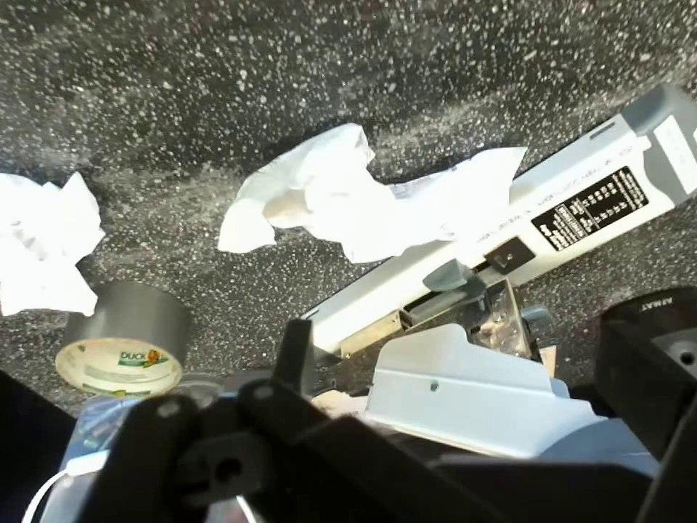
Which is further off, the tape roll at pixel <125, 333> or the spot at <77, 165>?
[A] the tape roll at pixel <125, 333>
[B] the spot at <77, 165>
[A] the tape roll at pixel <125, 333>
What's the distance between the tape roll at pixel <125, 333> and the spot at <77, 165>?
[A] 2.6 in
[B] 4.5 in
[B] 4.5 in
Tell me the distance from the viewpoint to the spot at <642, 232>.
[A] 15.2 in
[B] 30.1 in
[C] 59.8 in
[A] 15.2 in
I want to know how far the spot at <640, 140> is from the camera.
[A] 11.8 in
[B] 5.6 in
[A] 11.8 in
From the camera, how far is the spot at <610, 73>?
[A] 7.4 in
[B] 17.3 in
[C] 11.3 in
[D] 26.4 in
[C] 11.3 in
